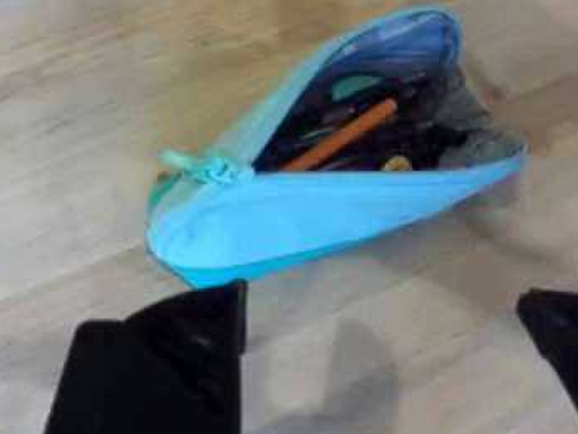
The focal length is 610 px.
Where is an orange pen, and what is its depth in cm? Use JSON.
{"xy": [382, 111], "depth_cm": 38.5}
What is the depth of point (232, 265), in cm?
37.1
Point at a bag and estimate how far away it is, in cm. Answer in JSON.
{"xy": [242, 222], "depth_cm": 34.0}
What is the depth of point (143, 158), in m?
0.403
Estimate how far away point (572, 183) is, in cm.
45.7
